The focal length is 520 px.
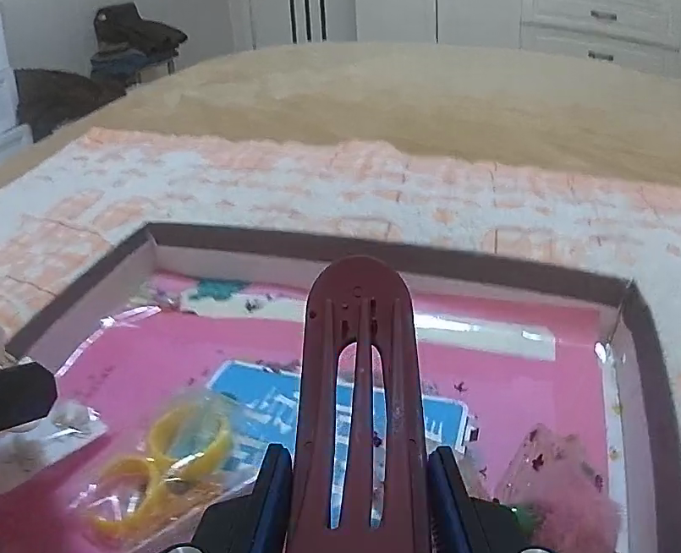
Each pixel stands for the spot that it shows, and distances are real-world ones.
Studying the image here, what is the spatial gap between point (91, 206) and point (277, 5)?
299.4cm

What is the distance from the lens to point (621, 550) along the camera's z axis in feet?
0.51

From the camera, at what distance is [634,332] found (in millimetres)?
227

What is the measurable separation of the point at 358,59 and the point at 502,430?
3.634 ft

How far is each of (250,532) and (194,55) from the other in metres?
3.14

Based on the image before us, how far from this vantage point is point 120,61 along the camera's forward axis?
196.9cm

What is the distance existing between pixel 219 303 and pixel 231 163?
9.72 inches

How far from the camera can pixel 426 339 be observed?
0.27 meters

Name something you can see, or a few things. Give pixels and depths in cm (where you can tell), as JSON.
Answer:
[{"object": "bagged yellow clip", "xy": [168, 461], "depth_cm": 19.1}, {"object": "maroon clip", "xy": [359, 418]}, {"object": "bed", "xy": [449, 99], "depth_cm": 75.9}]

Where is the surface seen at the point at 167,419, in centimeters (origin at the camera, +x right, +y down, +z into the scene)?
(-7.5, 6.1, 21.0)

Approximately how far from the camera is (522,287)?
267 millimetres

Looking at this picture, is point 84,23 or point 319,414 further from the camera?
point 84,23

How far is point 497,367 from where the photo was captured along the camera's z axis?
24.6 centimetres

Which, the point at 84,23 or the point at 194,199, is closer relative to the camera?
the point at 194,199

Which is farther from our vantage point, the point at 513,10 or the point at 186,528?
the point at 513,10

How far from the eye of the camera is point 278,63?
1167mm

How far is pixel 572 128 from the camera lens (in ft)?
2.08

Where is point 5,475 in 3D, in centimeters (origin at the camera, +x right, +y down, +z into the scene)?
(-14.7, 8.2, 17.9)
